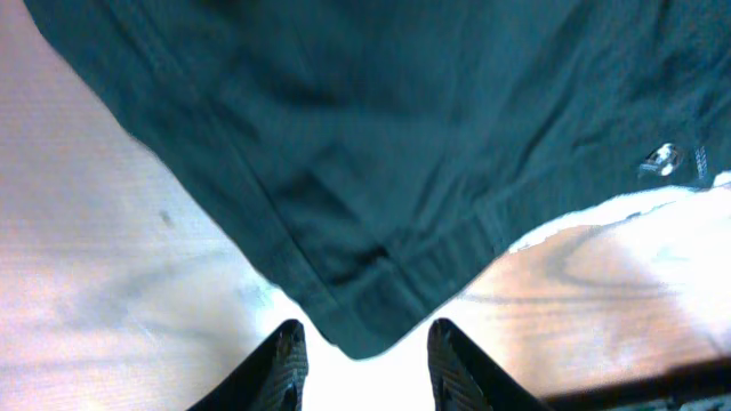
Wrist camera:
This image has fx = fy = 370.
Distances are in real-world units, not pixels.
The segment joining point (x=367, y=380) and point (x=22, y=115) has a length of 0.266 m.
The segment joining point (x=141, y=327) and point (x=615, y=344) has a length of 0.386 m.
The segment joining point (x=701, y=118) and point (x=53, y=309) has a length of 0.415 m.
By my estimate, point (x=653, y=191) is 0.260 m from the camera.
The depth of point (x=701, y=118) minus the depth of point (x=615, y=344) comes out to -0.098 m.
